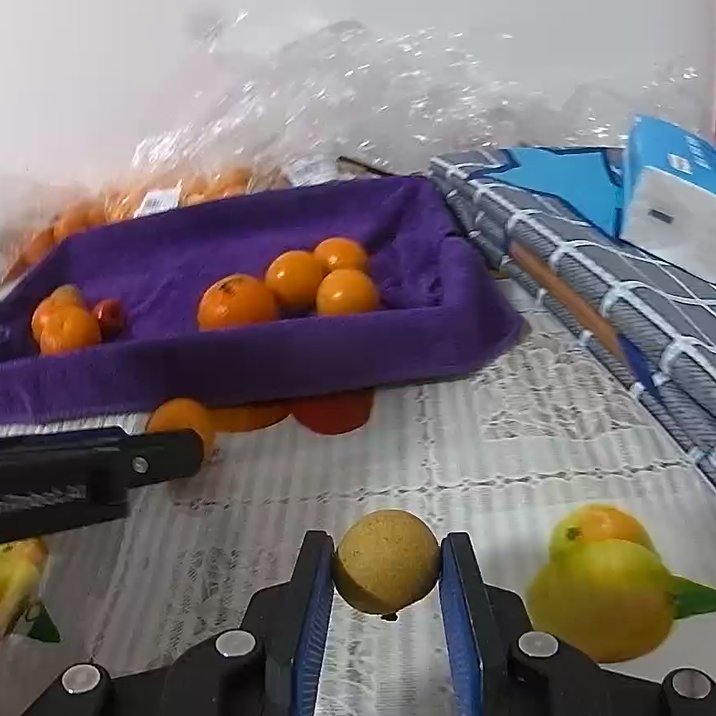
For the blue tissue pack to get to the tray at column 228, row 369, it must be dragged across the image to the left.
The tray at column 228, row 369 lies, in relation to the small round yellow-brown fruit at column 387, row 559, on the left side of it in the image.
Along the camera's depth axis, the tray at column 228, row 369 relative to the small round yellow-brown fruit at column 387, row 559 is farther.
the on-screen vertical direction for getting the blue tissue pack to the tray at column 228, row 369 is down
the depth move for the blue tissue pack to reach the small round yellow-brown fruit at column 387, row 559, relative to the camera, is closer
